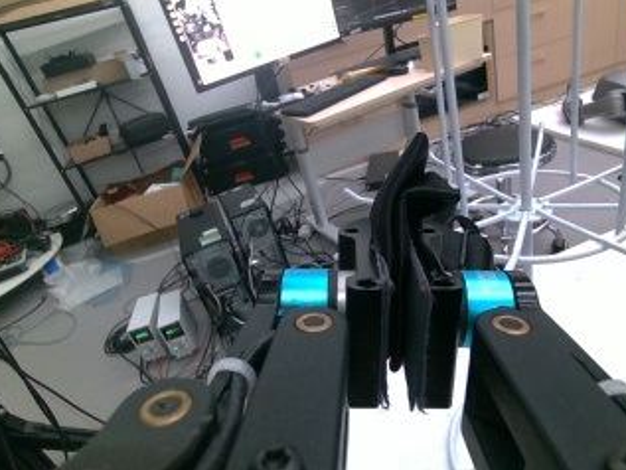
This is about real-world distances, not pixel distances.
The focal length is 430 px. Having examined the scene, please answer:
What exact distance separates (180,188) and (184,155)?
446 mm

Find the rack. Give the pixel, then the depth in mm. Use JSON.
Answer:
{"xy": [528, 196], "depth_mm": 216}

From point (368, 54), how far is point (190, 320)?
1.679 metres

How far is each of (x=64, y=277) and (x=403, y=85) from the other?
76.29 inches

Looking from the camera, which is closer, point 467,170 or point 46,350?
point 467,170

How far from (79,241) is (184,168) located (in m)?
0.919

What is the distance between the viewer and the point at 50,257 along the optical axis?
231.5cm

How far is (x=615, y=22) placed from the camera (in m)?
2.650

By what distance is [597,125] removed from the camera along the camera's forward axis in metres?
2.148

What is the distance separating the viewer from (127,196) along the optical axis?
8.067 ft

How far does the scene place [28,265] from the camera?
7.463 ft

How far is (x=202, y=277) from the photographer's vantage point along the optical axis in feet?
4.806

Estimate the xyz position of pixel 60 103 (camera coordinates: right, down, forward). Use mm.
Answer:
(-1535, -801, 2698)

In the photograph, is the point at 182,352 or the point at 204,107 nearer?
the point at 182,352

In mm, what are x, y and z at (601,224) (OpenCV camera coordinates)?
(1102, -41, 1553)

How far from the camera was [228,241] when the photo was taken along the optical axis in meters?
1.440

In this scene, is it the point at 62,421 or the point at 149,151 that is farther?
the point at 149,151

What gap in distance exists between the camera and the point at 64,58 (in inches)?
99.65
